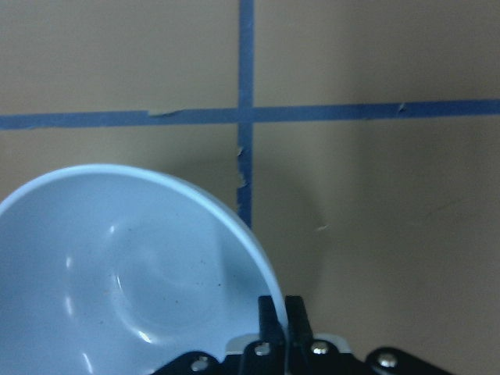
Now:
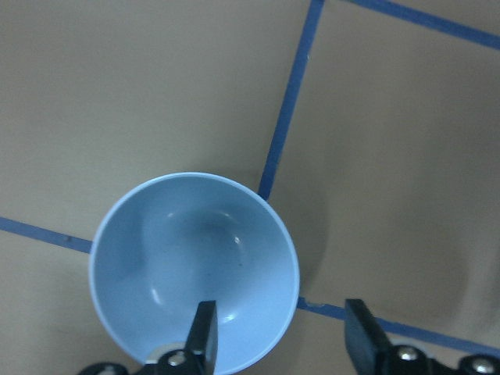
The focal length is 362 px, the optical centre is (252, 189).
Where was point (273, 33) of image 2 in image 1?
out of view
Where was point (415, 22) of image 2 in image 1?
out of view
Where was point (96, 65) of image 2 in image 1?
out of view
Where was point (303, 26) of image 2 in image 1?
out of view
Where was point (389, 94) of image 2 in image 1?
out of view
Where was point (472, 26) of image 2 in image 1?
out of view
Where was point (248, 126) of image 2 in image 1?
out of view
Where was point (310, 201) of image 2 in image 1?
out of view
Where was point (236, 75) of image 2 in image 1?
out of view
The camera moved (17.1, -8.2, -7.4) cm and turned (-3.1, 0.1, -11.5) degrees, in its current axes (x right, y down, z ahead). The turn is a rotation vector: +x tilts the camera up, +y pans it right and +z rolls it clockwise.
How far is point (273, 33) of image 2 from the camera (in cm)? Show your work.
In image 1: out of view, so can't triangulate
Estimated depth ≈ 29.7 cm
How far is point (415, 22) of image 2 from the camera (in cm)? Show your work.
In image 1: out of view, so can't triangulate
Estimated depth ≈ 29.2 cm
